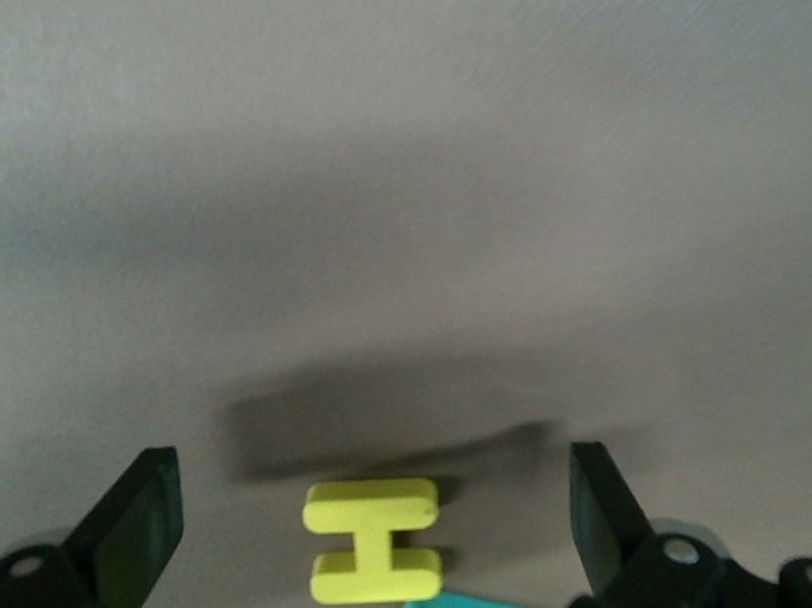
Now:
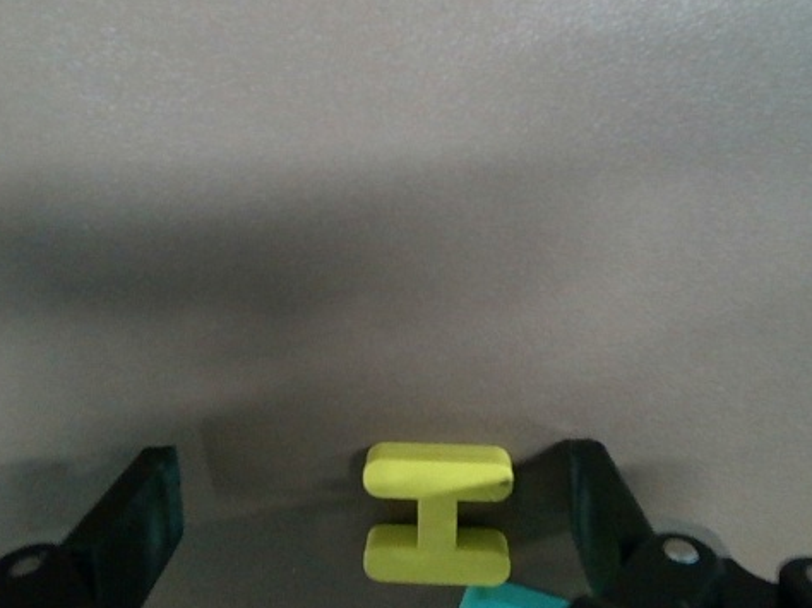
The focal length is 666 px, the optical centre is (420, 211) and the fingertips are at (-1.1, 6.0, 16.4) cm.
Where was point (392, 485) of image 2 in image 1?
[330, 522]
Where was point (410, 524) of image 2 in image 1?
[349, 552]
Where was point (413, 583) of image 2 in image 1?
[355, 602]
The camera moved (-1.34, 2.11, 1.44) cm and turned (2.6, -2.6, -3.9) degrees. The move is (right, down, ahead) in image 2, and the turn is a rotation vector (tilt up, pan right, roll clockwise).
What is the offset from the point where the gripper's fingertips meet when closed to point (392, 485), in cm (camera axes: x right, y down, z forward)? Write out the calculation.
In image 1: (330, 522)
Lens distortion: small
With the camera's turn undone = (330, 522) rotated by (-2.6, 2.6, 3.9) degrees = (337, 552)
Parallax in y = 552 - 485 = 67 px
Pixels from centre = 552 - 211 = 341 px
Depth = (focal length * move down - pixels from centre * move ahead) / parallax = (666 * 2.11 - 341 * 1.44) / 67 = (1405.26 - 491.04) / 67 = 914.22 / 67 = 13.6 cm
Right of the camera = (x - centre x) * depth / focal length = (392 - 420) * 13.6 / 666 = -0.6 cm
Down from the camera = (y - centre y) * depth / focal length = (485 - 211) * 13.6 / 666 = 5.6 cm
Offset = (right, down, depth) - fingertips = (-0.6, 5.6, 13.6) - (-1.1, 6.0, 16.4) = (0.5, -0.4, -2.8) cm
Is that point where the fingertips would close? maybe
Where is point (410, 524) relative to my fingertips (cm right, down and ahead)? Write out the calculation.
In image 1: (349, 552)
Lens distortion: small
With the camera's turn undone = (349, 552) rotated by (-2.6, 2.6, 3.9) degrees = (354, 585)
Parallax in y = 585 - 524 = 61 px
Pixels from centre = 585 - 211 = 374 px
Depth = (focal length * move down - pixels from centre * move ahead) / parallax = (666 * 2.11 - 374 * 1.44) / 61 = (1405.26 - 538.56) / 61 = 866.7 / 61 = 14.2 cm
Right of the camera = (x - centre x) * depth / focal length = (410 - 420) * 14.2 / 666 = -0.2 cm
Down from the camera = (y - centre y) * depth / focal length = (524 - 211) * 14.2 / 666 = 6.7 cm
Offset = (right, down, depth) - fingertips = (-0.2, 6.7, 14.2) - (-1.1, 6.0, 16.4) = (0.9, 0.7, -2.2) cm
Is that point where the fingertips would close? yes
